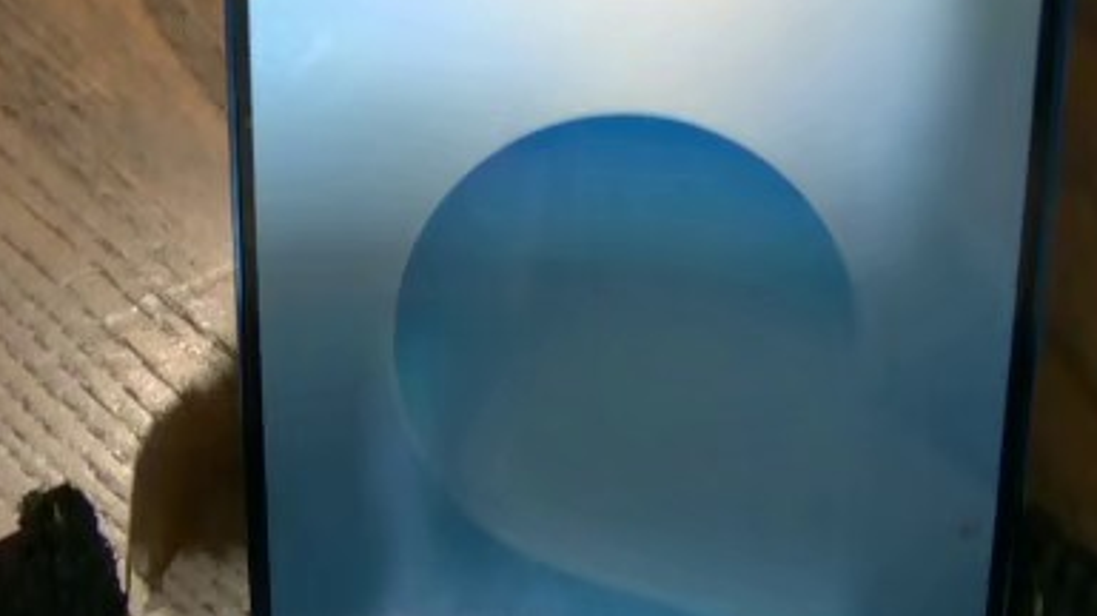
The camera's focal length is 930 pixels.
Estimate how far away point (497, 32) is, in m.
0.088
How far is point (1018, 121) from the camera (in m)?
0.087
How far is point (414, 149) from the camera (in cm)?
9.0
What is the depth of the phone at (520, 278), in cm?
9.1
